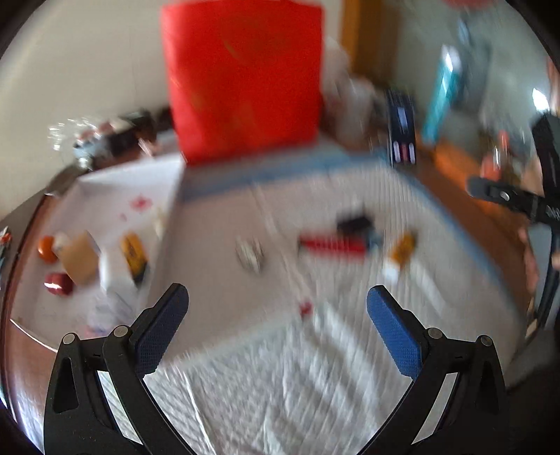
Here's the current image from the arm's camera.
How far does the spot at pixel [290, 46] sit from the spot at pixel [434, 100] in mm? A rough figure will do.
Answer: 505
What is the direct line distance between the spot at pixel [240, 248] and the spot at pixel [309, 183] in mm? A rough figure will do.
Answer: 158
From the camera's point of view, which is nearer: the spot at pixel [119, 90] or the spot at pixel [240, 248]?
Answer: spot at pixel [240, 248]
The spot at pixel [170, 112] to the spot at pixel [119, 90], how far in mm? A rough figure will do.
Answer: 245
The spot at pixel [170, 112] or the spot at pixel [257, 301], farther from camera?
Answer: spot at pixel [170, 112]
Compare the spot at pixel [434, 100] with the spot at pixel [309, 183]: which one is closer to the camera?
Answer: spot at pixel [309, 183]
